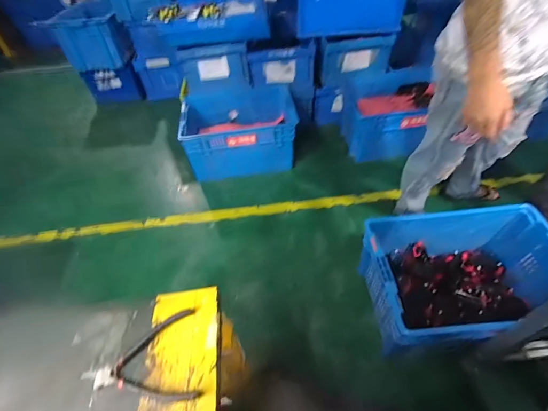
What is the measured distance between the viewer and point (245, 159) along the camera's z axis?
1500 mm

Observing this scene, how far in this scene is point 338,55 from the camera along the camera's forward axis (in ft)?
5.262

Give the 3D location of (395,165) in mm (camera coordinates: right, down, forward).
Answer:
(620, -203, 1523)

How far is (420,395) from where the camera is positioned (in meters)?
0.908

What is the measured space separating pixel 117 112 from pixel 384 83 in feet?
5.349

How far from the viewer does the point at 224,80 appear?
1605mm

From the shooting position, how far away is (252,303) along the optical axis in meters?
1.133

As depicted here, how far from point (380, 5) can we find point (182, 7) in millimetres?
1066

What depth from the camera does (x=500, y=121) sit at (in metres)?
0.653

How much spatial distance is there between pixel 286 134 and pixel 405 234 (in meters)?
0.719

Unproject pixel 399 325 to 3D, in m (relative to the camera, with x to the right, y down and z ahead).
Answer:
(0.343, 0.327, 0.815)

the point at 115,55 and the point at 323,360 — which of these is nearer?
the point at 323,360

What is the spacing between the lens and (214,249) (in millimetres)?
1313

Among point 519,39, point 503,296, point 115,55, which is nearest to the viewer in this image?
point 519,39

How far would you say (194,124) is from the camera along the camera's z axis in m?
1.639

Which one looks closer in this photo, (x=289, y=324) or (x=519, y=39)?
(x=519, y=39)

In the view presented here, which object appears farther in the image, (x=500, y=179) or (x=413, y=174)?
(x=500, y=179)

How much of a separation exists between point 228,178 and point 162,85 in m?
1.133

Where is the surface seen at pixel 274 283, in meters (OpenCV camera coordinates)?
(0.003, 0.309, 1.187)

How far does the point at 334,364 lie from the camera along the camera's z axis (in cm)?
100.0

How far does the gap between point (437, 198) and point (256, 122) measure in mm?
1066

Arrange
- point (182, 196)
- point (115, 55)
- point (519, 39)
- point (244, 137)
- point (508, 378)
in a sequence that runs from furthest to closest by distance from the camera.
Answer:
point (115, 55), point (182, 196), point (244, 137), point (508, 378), point (519, 39)

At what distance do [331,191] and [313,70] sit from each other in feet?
2.222
